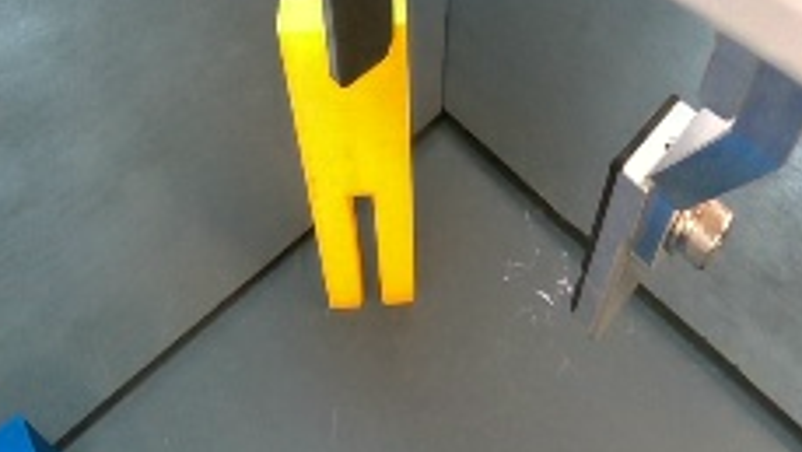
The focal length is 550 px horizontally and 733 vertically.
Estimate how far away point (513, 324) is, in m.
0.33
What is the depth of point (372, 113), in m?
0.25
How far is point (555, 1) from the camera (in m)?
0.36
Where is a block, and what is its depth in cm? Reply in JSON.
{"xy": [351, 141], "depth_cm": 25.7}
